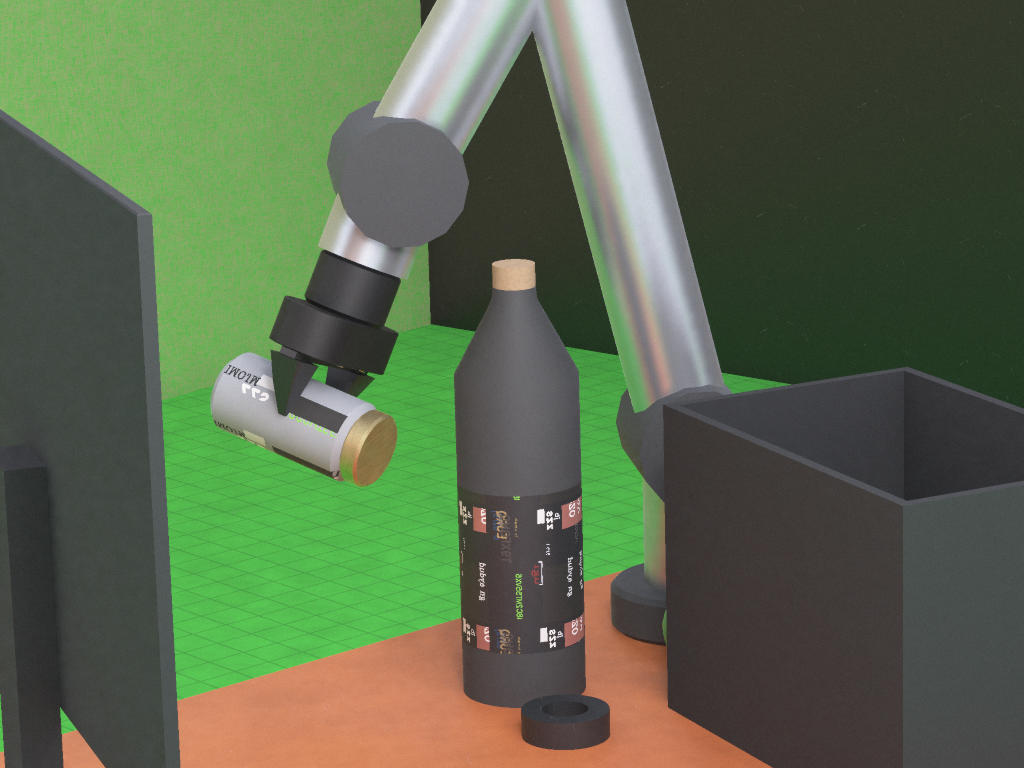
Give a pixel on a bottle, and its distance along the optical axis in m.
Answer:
(519,501), 2.426 m

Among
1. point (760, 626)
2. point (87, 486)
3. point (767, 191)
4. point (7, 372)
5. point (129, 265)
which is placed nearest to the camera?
point (129, 265)

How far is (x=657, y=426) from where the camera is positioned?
2547 mm

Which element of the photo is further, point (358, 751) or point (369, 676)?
point (369, 676)

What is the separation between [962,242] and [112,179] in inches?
54.47

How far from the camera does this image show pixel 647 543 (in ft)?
8.569

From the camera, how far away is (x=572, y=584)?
8.070ft

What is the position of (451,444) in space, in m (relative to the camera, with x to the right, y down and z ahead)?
(-0.096, 0.096, 5.537)

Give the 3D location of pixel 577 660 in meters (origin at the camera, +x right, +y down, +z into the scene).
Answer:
(0.046, 0.196, 2.477)

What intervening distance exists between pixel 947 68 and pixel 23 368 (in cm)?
361.0

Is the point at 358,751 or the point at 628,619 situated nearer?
the point at 358,751

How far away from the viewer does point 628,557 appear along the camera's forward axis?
491.1 centimetres

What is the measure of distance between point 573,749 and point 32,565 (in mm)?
471

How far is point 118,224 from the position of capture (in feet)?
5.965

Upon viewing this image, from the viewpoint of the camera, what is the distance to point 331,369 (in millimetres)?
2587

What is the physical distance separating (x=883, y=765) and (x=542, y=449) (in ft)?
1.186

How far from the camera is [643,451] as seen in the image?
255.0cm

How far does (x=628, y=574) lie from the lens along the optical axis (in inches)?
104.24
